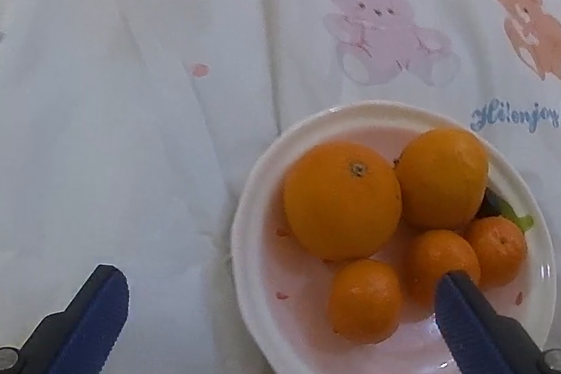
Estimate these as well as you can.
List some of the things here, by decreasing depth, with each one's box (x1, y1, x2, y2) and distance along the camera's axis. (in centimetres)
1. orange fruit: [395, 128, 488, 230]; 21.0 cm
2. orange fruit: [464, 216, 527, 288]; 20.8 cm
3. orange fruit: [405, 230, 481, 307]; 20.1 cm
4. orange fruit: [283, 141, 402, 261]; 19.2 cm
5. orange fruit: [327, 259, 403, 344]; 18.3 cm

